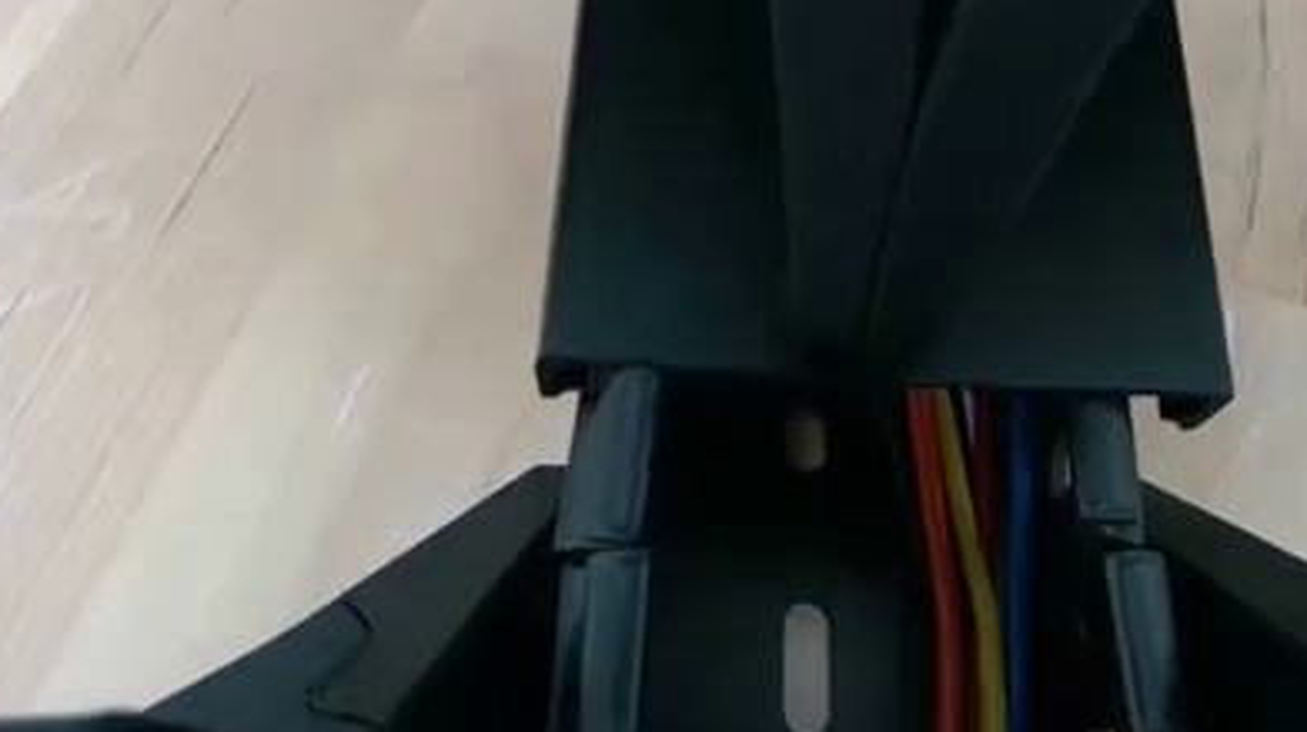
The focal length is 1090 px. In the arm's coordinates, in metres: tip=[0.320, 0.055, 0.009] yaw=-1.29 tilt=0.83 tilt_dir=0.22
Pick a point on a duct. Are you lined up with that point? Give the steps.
Duct: at (884, 122)
Spot straight below the gripper: (841, 521)
Error right in the picture ≈ -0.003 m
Error up in the picture ≈ 0.011 m
Picture right, in the arm's axes = (cos(yaw), sin(yaw)) = (cos(-1.29), sin(-1.29)) = (0.277, -0.961)
Picture up, in the arm's axes = (-sin(yaw), cos(yaw)) = (0.961, 0.277)
Move = error right × picture right + error up × picture up = -0.003 × (0.277, -0.961) + 0.011 × (0.961, 0.277) = (0.010, 0.006) m
Goal = tip + move = (0.320, 0.055) + (0.010, 0.006) = (0.330, 0.061) m
Length of the move = √(0.010² + 0.006²) = 0.012 m
Lined up (within 0.02 m)? 0.012 < 0.02, so yes
